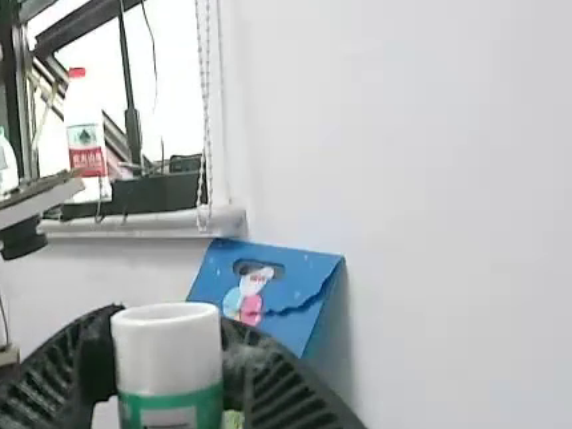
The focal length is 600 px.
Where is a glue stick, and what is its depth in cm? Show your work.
Position in the image: (166, 343)
Endpoints: (122, 420), (221, 414)
Apparent span = √((221 - 122)² + (420 - 414)²) = 99 px
True span ≈ 1.8 cm
Distance from the camera = focal length × true span / apparent span = 600 × 1.8 / 99 = 10.9 cm
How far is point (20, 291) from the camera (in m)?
1.180
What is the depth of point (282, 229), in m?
0.643
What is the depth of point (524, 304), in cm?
45.7
